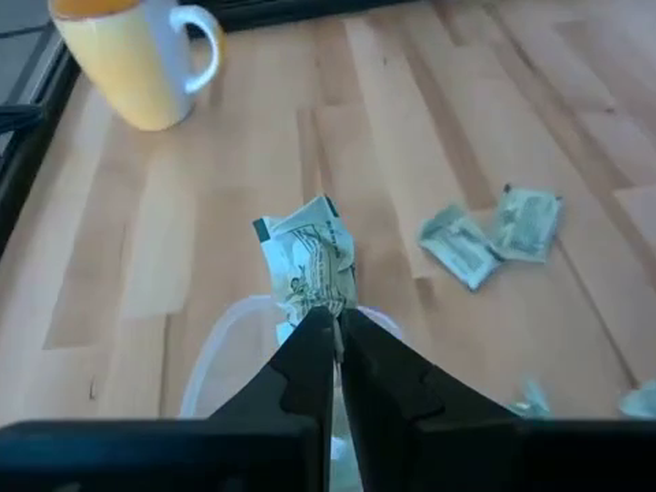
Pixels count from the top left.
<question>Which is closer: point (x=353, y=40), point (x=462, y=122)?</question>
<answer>point (x=462, y=122)</answer>
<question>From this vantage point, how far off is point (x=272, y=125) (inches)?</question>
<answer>13.8</answer>
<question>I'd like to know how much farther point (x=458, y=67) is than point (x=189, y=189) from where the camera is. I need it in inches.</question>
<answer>2.3</answer>
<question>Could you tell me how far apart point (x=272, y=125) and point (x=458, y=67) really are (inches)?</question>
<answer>6.3</answer>
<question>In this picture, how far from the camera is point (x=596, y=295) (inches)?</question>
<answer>9.5</answer>
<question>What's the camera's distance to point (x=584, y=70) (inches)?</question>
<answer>14.0</answer>
